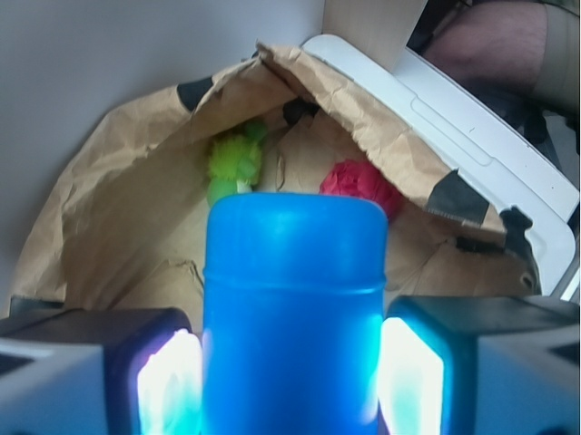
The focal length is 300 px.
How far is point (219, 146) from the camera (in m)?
0.216
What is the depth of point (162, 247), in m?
0.240
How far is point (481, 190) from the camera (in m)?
0.237
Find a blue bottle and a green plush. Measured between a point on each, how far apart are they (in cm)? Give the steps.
Blue bottle: at (295, 276), depth ≈ 5.9 cm
Green plush: at (234, 162), depth ≈ 21.3 cm
Difference across the image ≈ 6.3 cm
Depth difference = 21.3 - 5.9 = 15.4 cm
Total distance = √(difference across the image² + depth difference²) = √(6.3² + 15.4²) = 16.6 cm
